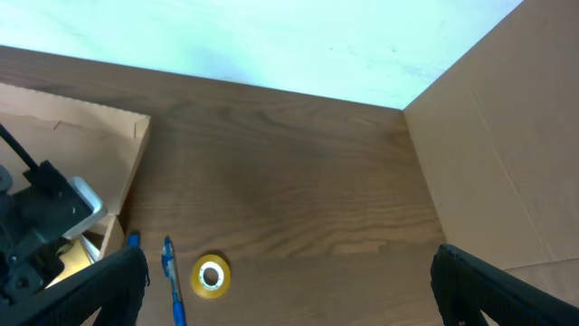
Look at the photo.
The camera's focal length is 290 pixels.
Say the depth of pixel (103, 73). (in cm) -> 51.2 centimetres
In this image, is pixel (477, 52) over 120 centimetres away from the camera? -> no
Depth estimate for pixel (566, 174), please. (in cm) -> 43.6 centimetres
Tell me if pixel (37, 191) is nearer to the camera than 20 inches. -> yes
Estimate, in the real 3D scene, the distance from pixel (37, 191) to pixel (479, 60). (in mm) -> 712 millimetres
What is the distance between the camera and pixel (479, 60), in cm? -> 57.5 centimetres
